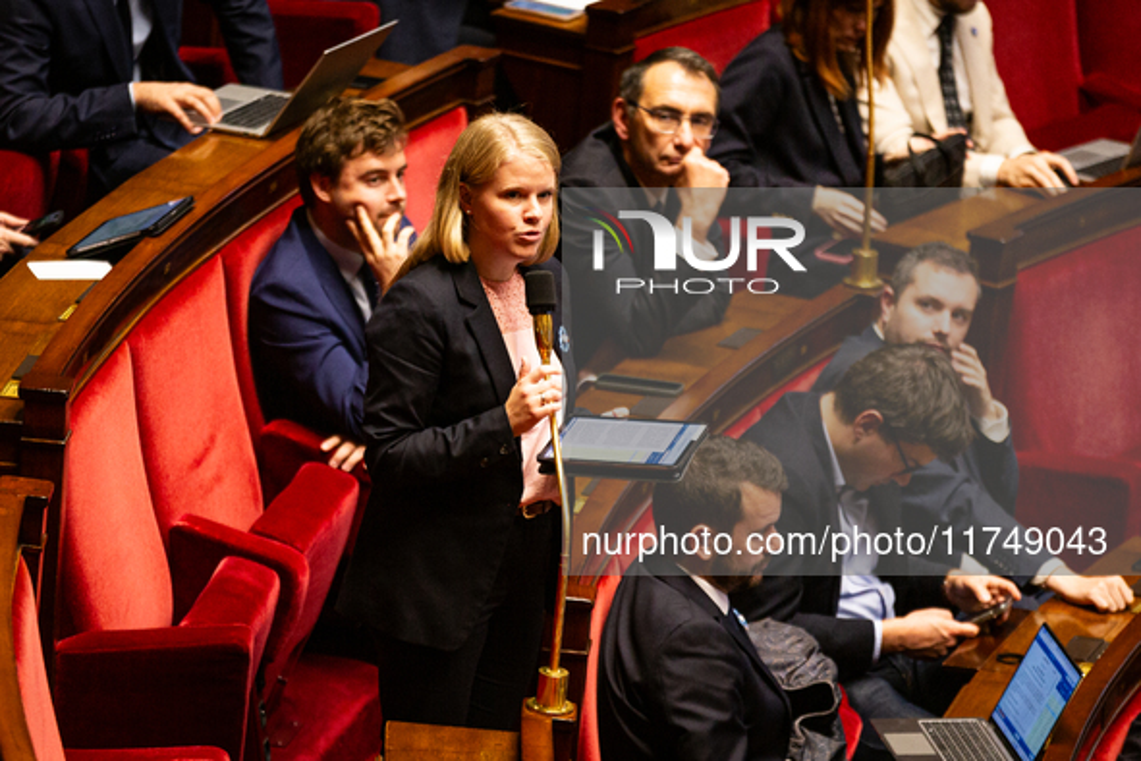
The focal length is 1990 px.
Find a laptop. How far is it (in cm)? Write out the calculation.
Pixel: (304, 97)
Endpoints: (215, 130), (394, 24)
Span in the image = √((394 − 215)² + (130 − 24)²) = 208 px
True span ≈ 40.9 cm
Depth = focal length × true span ÷ span in the image = 1990 × 40.9 ÷ 208 = 391.3 cm
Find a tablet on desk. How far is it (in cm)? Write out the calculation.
Pixel: (626, 449)
Endpoints: (539, 454), (703, 439)
Span in the image = √((703 − 539)² + (454 − 439)²) = 165 px
True span ≈ 22.2 cm
Depth = focal length × true span ÷ span in the image = 1990 × 22.2 ÷ 165 = 267.7 cm
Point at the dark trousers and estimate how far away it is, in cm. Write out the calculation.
Pixel: (483, 653)
Endpoints: (419, 721), (555, 512)
Span in the image = √((555 − 419)² + (721 − 512)²) = 249 px
True span ≈ 37.1 cm
Depth = focal length × true span ÷ span in the image = 1990 × 37.1 ÷ 249 = 296.5 cm
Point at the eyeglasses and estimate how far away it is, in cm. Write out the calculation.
Pixel: (676, 118)
Endpoints: (632, 105), (715, 128)
Span in the image = √((715 − 632)² + (128 − 105)²) = 86 px
True span ≈ 16.1 cm
Depth = focal length × true span ÷ span in the image = 1990 × 16.1 ÷ 86 = 372.5 cm
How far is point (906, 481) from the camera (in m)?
3.416
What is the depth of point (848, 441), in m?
3.455
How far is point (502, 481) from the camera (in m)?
2.868
